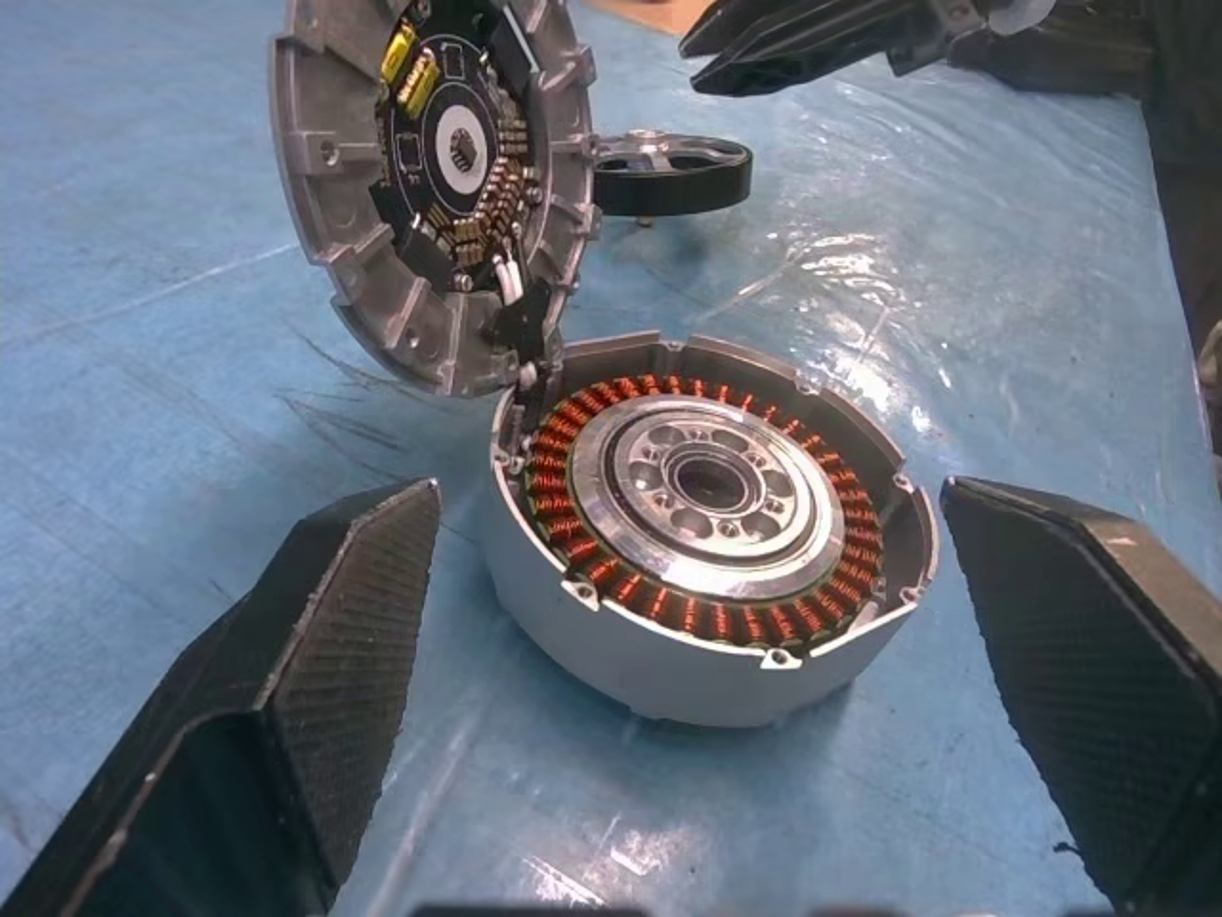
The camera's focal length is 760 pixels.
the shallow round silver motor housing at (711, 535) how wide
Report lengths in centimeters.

8 cm

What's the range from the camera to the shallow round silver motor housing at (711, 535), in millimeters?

140 mm

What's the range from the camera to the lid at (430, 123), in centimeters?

13 cm

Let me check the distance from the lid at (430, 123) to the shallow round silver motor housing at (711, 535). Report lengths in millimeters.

87 mm

